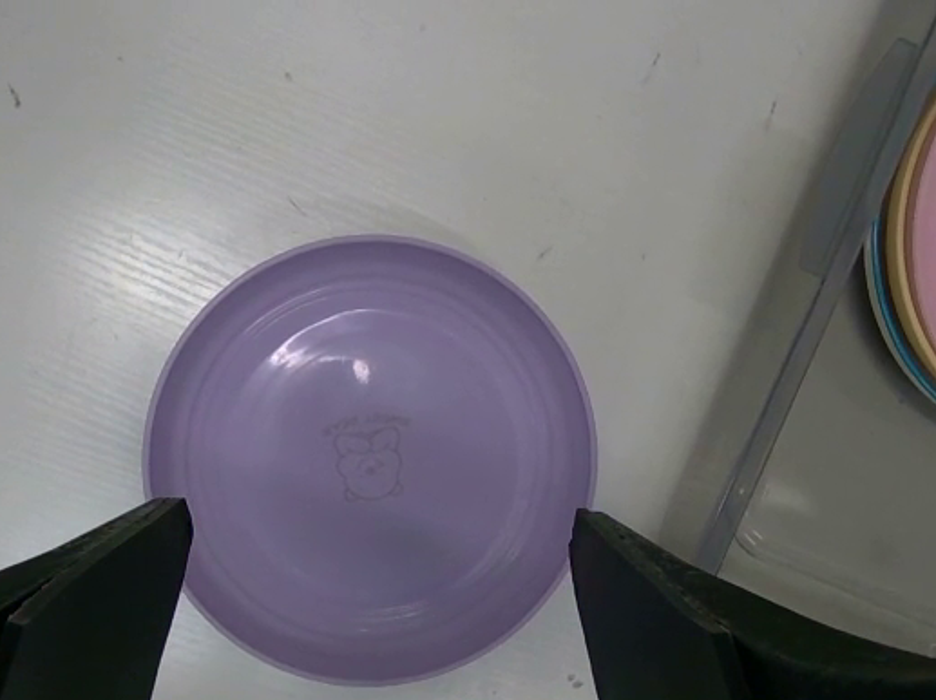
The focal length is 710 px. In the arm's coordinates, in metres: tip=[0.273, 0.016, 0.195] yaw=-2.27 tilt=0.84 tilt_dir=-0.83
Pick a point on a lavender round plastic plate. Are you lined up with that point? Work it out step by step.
Lavender round plastic plate: at (372, 462)
Spot straight below the gripper: (338, 455)
Offset right in the image: about 0.015 m
Offset up in the image: about -0.003 m
Image right, in the arm's axes = (cos(yaw), sin(yaw)) = (cos(-2.27), sin(-2.27)) = (-0.644, -0.765)
Image up, in the arm's axes = (-sin(yaw), cos(yaw)) = (0.765, -0.644)
Move = offset right * image right + offset up * image up = 0.015 * (-0.644, -0.765) + (-0.003) * (0.765, -0.644) = (-0.012, -0.010) m
Goal = tip + move = (0.273, 0.016) + (-0.012, -0.010) = (0.261, 0.006) m
Length of the move = sqrt((-0.012)^2 + (-0.010)^2) = 0.016 m
Lined up (within 0.02 m)? 0.016 < 0.02, so yes
